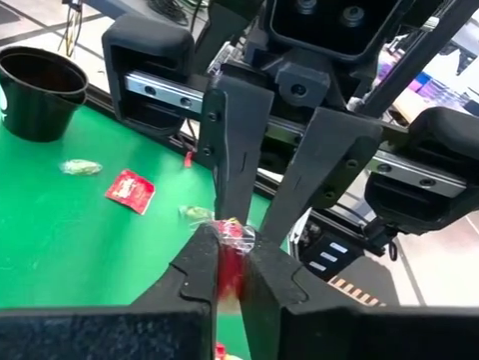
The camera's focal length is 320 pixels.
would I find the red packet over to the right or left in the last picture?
Left.
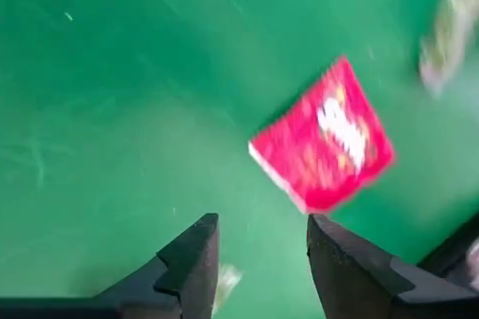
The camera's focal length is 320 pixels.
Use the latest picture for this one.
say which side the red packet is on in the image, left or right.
Right.
